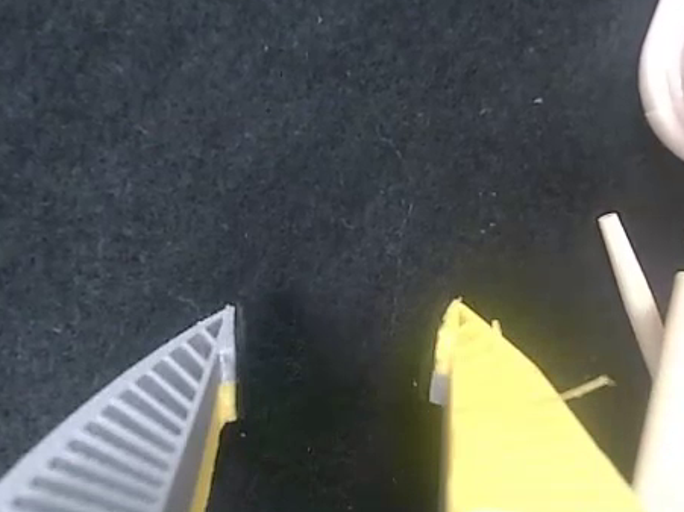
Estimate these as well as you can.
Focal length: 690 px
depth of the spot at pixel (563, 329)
It's about 143 mm away.
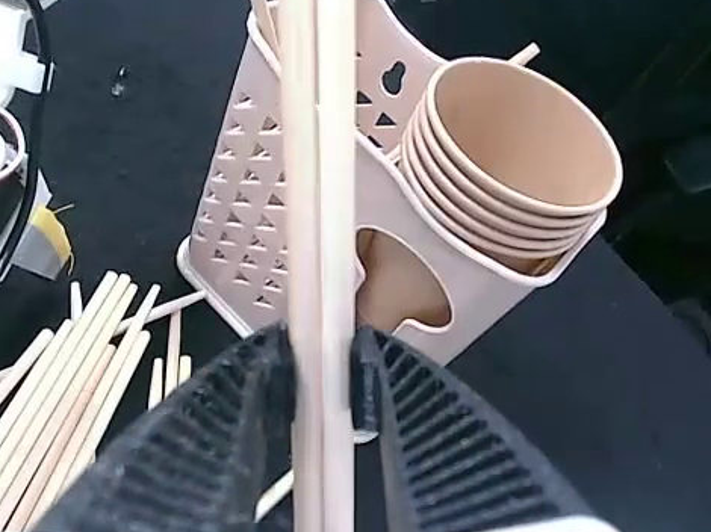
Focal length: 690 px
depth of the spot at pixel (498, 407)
It's about 371 mm away.
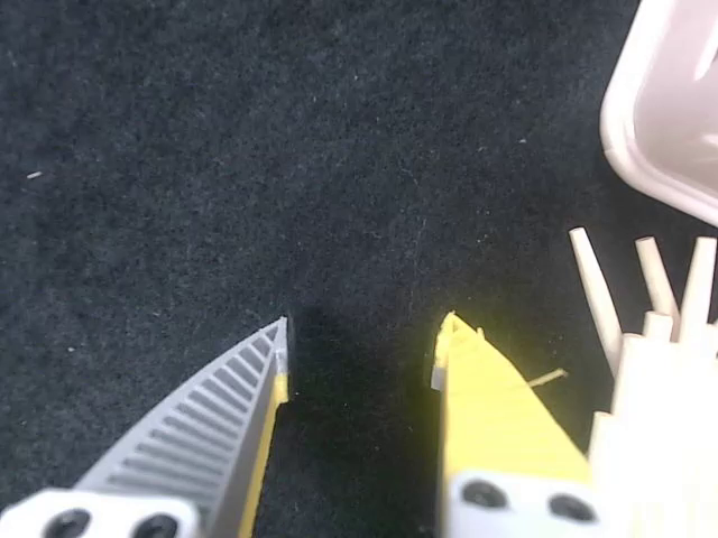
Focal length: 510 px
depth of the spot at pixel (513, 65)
It's about 131 mm away.
